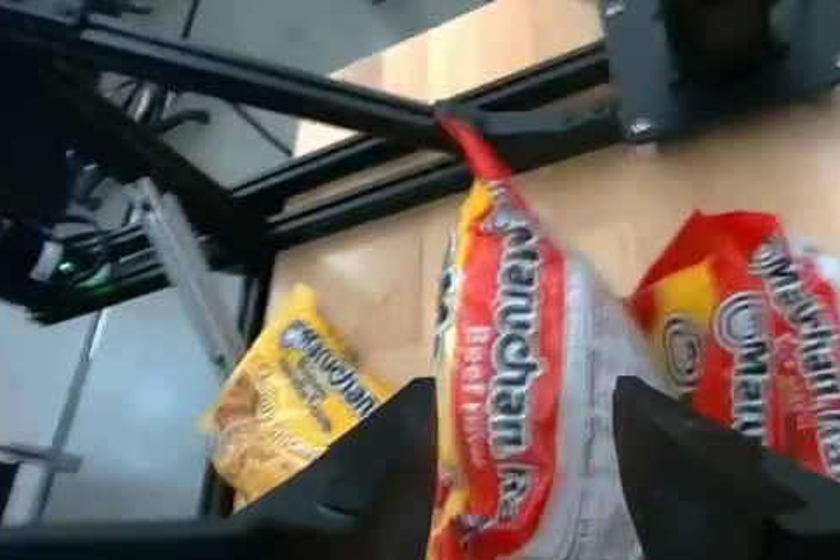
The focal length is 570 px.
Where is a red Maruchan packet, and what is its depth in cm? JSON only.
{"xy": [508, 357], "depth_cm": 12.5}
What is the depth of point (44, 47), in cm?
29.0
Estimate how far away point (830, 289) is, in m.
0.162
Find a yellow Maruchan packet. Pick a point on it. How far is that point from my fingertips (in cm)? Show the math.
Where the fingertips would meet: at (534, 409), depth ≈ 10.9 cm
Yellow Maruchan packet: at (300, 393), depth ≈ 33.5 cm
Forward = object depth − fingertip depth = 33.5 − 10.9 = 22.6 cm
Right of the fingertips ≈ -11.7 cm
Down from the fingertips ≈ 2.9 cm
Total distance = √(forward² + right² + down²) = √(22.6² + (-11.7)² + 2.9²) = 25.6 cm
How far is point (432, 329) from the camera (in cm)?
36.0
